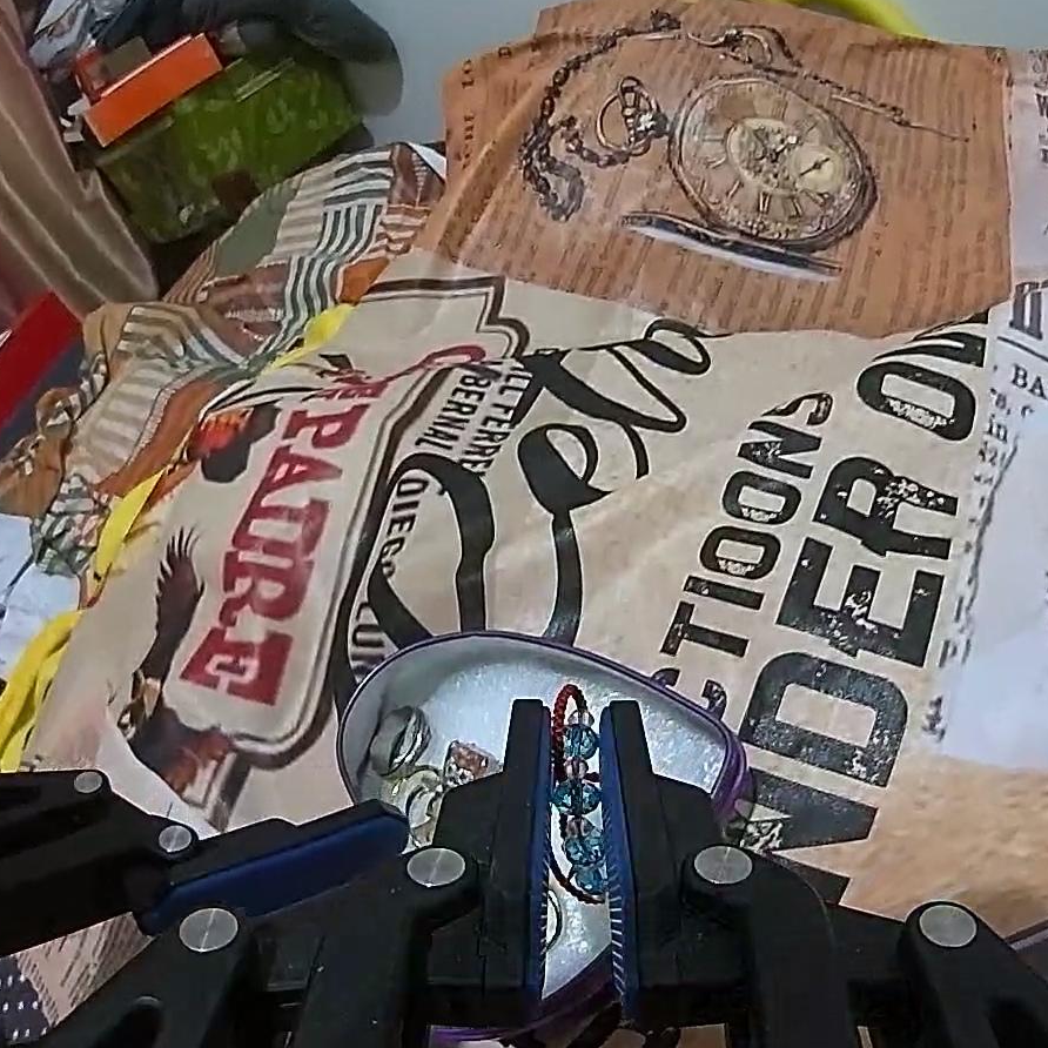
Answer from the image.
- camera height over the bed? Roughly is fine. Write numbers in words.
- One hundred eighty millimetres
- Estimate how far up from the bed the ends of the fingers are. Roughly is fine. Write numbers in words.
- Fifty-four millimetres
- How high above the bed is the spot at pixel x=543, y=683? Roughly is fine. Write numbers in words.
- Eighteen millimetres
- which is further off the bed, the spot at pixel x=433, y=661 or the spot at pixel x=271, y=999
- The spot at pixel x=271, y=999
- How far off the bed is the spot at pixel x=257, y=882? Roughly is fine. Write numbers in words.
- Sixty-five millimetres
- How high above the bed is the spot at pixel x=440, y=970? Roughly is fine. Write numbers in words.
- One hundred five millimetres
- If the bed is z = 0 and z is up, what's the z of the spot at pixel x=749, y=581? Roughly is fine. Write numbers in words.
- Zero millimetres
